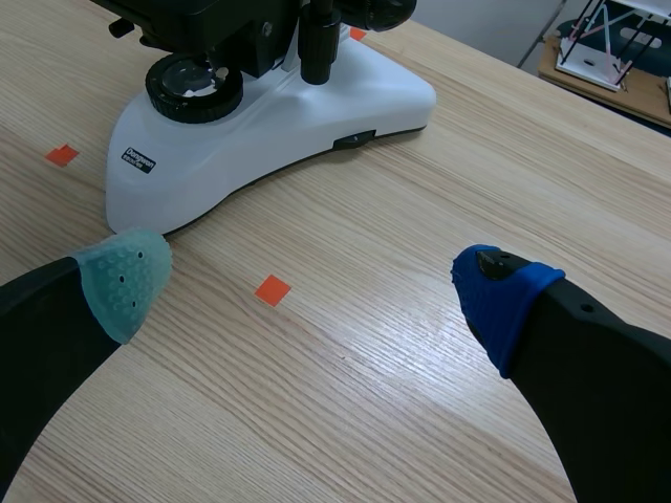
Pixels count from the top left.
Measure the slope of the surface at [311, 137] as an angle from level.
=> roughly 88 degrees
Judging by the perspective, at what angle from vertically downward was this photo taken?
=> roughly 30 degrees
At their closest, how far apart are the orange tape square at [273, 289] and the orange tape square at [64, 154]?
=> roughly 7.7 inches
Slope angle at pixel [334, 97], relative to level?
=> roughly 19 degrees
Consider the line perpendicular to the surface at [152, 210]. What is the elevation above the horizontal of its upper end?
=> roughly 22 degrees
